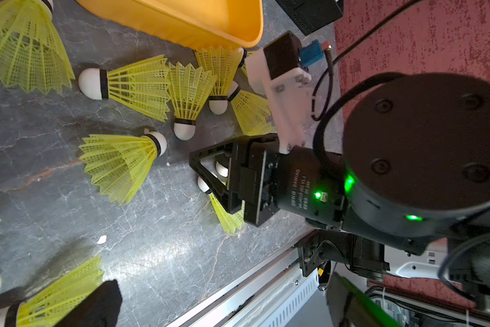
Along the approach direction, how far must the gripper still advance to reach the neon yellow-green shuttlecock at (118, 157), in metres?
0.124

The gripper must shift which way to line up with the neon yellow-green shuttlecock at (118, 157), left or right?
left

